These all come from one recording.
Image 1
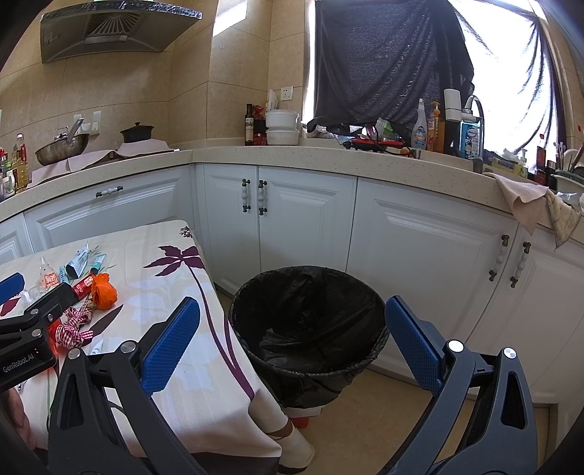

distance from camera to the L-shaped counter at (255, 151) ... 67 cm
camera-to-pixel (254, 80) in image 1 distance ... 109 cm
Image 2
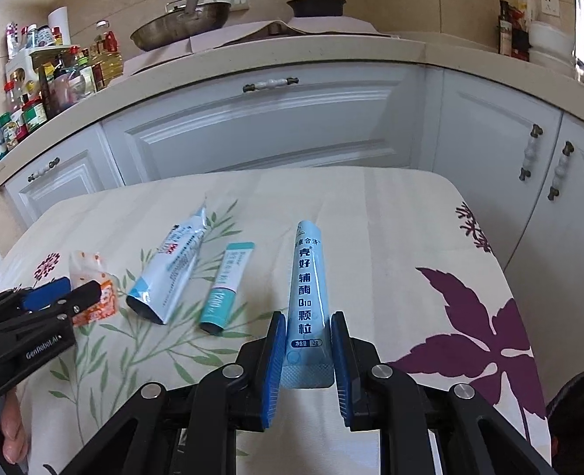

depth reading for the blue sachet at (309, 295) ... 12 cm
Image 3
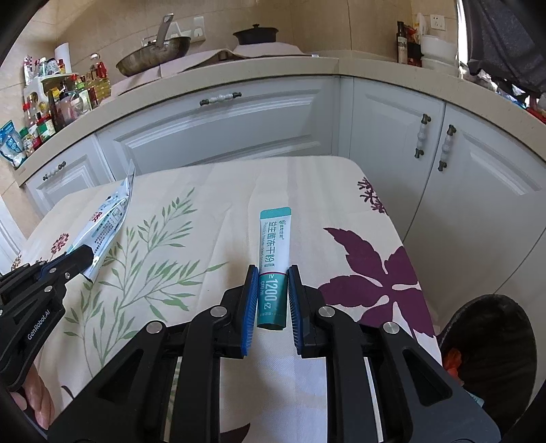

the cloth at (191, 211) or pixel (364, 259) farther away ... The cloth at (191, 211)
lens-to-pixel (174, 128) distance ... 52 cm
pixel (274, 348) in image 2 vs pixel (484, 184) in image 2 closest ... Pixel (274, 348) in image 2
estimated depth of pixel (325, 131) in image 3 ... 70 cm
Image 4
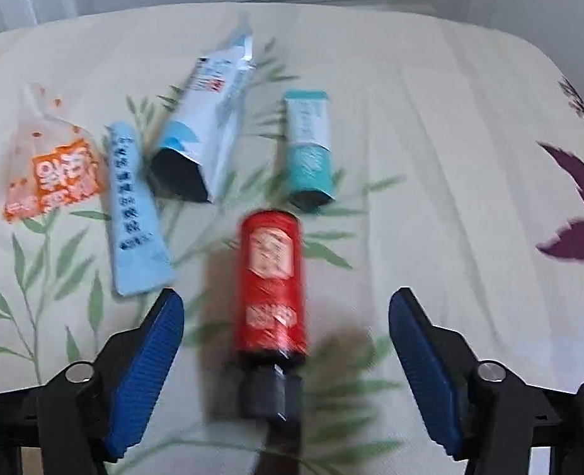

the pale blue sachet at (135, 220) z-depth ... 15 cm
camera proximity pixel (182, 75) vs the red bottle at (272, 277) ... The red bottle at (272, 277)
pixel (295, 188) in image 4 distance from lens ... 16 cm
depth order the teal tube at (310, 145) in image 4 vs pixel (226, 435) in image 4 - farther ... The teal tube at (310, 145) in image 4
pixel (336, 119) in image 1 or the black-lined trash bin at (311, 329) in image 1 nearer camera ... The black-lined trash bin at (311, 329) in image 1
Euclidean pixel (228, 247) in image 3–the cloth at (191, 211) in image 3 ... 8 cm
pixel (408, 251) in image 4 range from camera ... 15 cm
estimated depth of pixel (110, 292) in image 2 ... 19 cm
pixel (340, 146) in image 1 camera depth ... 104 cm
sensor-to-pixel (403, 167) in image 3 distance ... 50 cm
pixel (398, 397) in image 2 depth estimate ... 6 cm
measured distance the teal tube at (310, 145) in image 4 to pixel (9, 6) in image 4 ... 56 cm
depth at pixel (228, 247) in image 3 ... 20 cm
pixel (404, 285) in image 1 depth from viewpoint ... 54 cm
